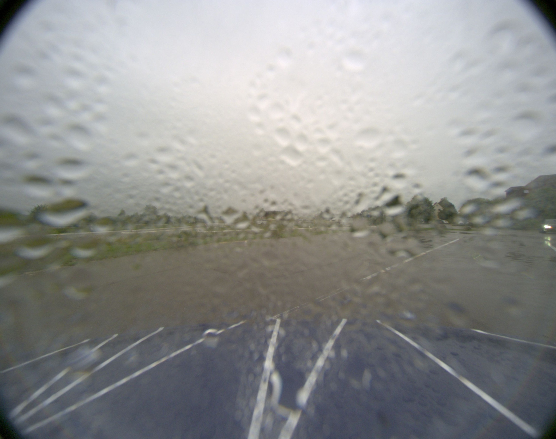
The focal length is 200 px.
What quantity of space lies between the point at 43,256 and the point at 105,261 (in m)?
2.51

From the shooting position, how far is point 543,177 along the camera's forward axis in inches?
1863

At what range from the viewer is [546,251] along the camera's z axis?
29.0 ft

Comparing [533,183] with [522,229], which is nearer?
[522,229]

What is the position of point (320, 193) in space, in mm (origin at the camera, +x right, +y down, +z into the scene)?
(6785, -4730, 32154)

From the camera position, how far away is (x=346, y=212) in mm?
55055

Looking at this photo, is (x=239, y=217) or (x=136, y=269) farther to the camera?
(x=239, y=217)

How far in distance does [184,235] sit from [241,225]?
60.7 ft

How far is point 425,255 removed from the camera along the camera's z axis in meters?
8.31

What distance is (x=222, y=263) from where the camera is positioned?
276 inches

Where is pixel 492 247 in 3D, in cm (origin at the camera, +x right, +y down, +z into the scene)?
(1119, 137, 1023)

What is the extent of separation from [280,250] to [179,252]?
4668mm

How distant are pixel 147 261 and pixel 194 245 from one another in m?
2.71

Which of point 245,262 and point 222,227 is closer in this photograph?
point 245,262

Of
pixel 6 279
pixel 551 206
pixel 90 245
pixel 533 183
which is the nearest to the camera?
pixel 6 279

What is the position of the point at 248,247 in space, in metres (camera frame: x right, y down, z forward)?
(-1.67, 1.38, 10.57)

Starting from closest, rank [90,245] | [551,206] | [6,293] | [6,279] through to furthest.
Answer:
1. [6,293]
2. [6,279]
3. [90,245]
4. [551,206]

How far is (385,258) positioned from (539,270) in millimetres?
4085

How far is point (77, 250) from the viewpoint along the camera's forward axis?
27.1 feet

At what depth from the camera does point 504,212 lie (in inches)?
1796

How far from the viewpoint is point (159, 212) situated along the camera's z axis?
49161 mm

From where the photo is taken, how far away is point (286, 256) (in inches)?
324

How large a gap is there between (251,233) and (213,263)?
21.8 meters
